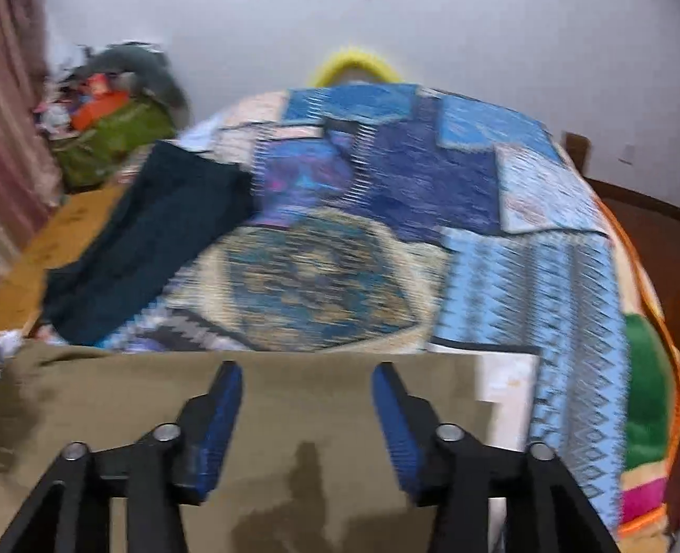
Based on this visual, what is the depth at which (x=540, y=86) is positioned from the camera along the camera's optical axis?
961 mm

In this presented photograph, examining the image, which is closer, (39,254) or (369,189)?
(369,189)

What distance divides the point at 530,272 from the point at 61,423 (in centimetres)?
42.9

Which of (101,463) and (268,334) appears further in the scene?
(268,334)

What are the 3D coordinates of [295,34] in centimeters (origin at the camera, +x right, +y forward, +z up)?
(-15.1, 105.1, 99.6)

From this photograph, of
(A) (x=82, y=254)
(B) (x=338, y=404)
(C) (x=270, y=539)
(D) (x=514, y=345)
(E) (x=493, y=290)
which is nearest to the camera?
(C) (x=270, y=539)

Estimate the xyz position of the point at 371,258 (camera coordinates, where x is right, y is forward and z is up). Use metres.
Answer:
(0.031, 0.318, 0.018)

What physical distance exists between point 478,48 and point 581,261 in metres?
1.134

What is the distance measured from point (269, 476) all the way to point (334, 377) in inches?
3.03

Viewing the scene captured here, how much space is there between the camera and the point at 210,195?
408mm

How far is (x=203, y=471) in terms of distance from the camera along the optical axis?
6.1cm

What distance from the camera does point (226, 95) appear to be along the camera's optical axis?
1.321 metres

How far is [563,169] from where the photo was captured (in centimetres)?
36.7

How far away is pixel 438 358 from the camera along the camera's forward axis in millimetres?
218

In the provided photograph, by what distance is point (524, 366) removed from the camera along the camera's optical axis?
0.224m

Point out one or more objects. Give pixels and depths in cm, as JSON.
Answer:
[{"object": "bed", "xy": [572, 280], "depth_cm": 25.3}]

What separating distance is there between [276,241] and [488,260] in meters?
0.218

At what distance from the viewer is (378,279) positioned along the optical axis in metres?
0.309
